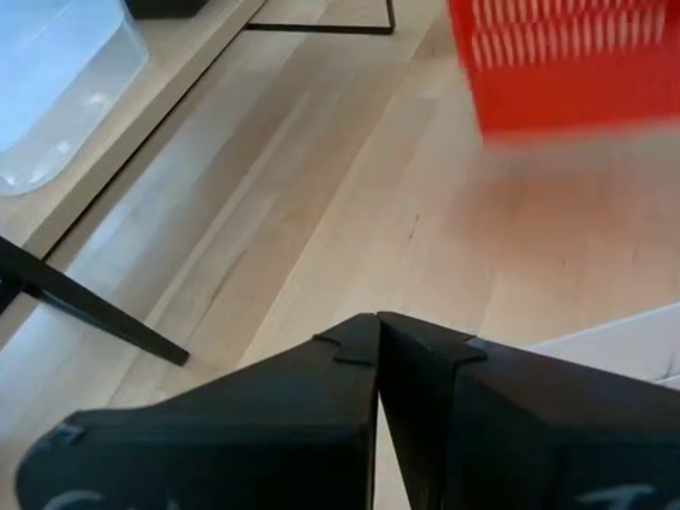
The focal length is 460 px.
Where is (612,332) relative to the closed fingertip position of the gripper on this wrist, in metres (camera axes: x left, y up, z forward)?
(-0.147, -0.023, 0.151)

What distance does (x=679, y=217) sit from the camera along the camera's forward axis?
0.303m

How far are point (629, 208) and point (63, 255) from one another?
1.483 ft

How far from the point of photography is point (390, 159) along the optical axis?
388 mm

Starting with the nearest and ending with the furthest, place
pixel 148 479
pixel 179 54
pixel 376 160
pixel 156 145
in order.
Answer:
pixel 148 479, pixel 179 54, pixel 376 160, pixel 156 145

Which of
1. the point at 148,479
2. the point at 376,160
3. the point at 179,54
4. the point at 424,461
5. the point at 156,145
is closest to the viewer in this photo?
the point at 148,479

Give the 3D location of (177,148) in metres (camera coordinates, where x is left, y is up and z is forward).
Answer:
(0.165, 0.108, 0.460)

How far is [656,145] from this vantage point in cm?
34.2

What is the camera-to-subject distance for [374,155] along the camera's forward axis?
0.395 metres

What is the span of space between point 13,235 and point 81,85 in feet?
0.275

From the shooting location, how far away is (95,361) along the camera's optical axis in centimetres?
32.6

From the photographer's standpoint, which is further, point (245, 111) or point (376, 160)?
point (245, 111)

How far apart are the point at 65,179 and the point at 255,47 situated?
39.2 centimetres

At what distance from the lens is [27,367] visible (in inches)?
13.24

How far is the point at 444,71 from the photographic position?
447 millimetres

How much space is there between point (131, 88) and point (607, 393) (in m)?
0.274

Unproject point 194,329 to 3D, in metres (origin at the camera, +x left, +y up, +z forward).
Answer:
(0.104, -0.053, 0.325)

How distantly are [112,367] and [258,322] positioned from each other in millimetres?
111

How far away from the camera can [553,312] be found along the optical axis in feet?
0.915

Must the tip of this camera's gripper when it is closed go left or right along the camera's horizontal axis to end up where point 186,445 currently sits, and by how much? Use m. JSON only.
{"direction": "left", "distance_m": 0.019}

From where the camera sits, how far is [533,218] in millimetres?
324

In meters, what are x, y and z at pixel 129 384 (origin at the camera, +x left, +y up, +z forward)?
(0.145, -0.089, 0.309)

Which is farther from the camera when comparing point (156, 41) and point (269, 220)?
point (269, 220)

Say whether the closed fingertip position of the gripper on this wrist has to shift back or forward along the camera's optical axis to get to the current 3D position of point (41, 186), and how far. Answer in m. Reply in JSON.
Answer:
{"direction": "forward", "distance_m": 0.108}

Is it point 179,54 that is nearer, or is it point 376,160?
point 179,54

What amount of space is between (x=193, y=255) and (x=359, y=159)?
0.527ft

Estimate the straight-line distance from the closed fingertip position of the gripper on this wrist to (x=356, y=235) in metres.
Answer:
0.239
